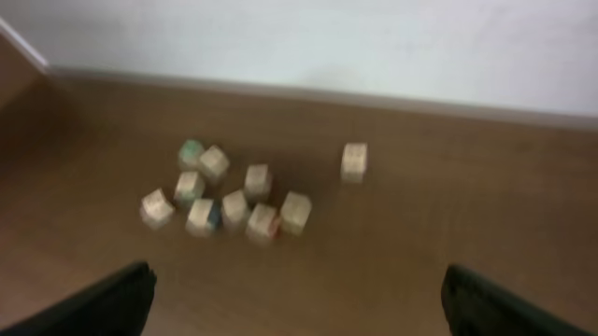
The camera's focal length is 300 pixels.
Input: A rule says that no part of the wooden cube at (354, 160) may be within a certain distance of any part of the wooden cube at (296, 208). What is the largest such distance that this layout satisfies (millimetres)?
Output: ~66 mm
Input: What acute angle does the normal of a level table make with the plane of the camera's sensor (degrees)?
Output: ~53 deg
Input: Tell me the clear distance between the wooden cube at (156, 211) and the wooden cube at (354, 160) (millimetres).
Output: ~263 mm
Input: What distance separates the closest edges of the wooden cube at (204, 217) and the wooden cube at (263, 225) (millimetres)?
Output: ~42 mm
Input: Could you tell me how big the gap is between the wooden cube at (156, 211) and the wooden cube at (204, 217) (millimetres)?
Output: ~29 mm
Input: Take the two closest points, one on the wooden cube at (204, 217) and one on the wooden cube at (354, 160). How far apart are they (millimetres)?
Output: ~188 mm
